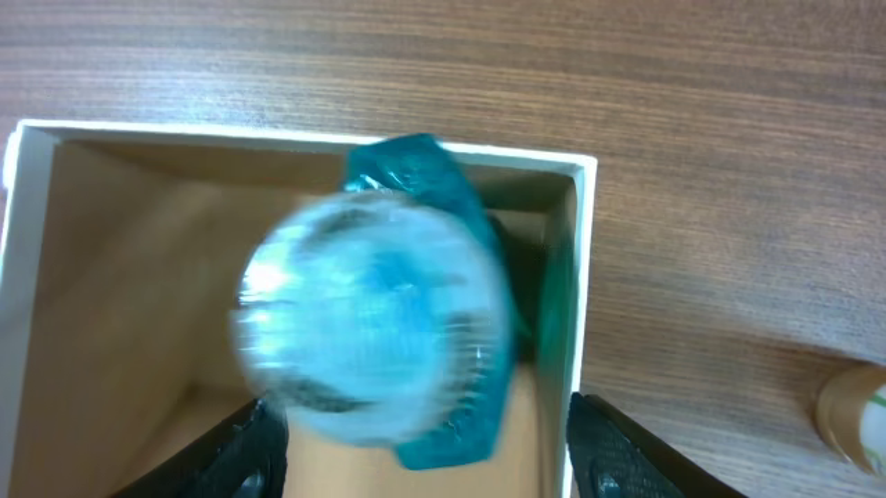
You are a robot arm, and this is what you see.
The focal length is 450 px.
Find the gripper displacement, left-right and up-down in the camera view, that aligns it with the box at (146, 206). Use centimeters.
left: 13.0 cm / up: 0.6 cm
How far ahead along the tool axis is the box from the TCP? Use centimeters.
11.4 cm
